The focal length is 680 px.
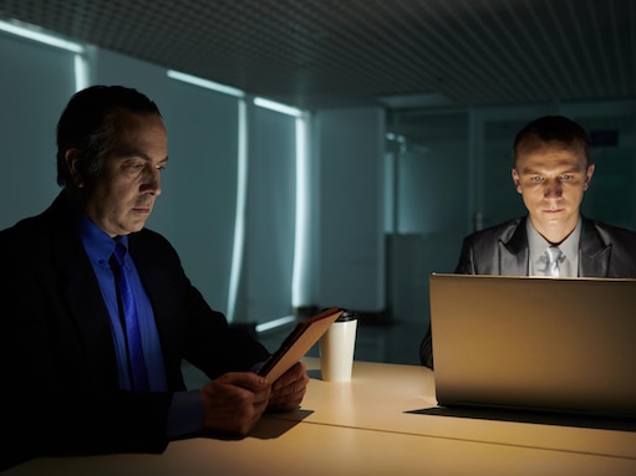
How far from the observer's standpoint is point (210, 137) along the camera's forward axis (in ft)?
21.5

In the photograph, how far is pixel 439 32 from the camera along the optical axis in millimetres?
4671

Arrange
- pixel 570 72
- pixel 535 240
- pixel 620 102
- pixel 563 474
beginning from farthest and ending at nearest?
1. pixel 620 102
2. pixel 570 72
3. pixel 535 240
4. pixel 563 474

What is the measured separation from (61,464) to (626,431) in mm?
1125

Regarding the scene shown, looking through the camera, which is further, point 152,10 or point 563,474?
point 152,10

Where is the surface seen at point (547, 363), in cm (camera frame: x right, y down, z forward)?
(48, 26, 143)

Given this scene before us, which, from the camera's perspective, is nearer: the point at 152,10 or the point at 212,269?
the point at 152,10

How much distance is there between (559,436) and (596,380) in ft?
0.47

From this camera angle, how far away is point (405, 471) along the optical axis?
119 centimetres

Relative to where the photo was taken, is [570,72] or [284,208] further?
[284,208]

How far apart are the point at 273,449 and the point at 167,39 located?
13.5 feet

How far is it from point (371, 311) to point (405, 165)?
1822 mm

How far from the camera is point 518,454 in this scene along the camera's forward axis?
129 cm

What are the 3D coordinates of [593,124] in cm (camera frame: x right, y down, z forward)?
(308, -127, 765)

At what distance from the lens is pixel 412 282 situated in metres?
8.38

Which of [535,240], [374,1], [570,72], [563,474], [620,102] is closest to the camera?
[563,474]

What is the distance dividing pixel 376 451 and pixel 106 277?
0.83 metres

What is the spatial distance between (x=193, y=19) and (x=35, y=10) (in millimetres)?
944

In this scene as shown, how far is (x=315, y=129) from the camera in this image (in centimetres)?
849

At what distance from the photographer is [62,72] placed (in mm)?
4891

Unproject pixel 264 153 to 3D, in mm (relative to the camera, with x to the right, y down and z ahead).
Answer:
(-599, -947, 7650)

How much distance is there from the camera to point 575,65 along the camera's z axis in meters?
5.67

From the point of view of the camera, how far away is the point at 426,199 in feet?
27.2
